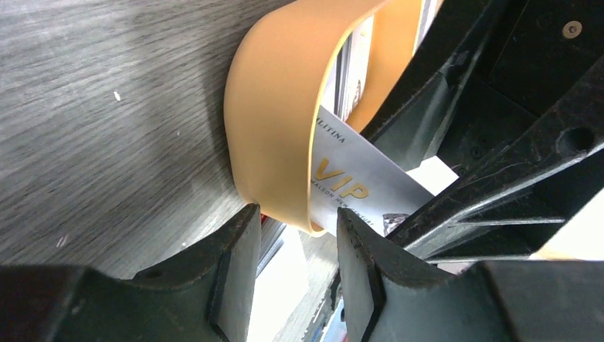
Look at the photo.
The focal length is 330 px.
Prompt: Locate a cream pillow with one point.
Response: not in the image

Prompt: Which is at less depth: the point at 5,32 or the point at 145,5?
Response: point at 5,32

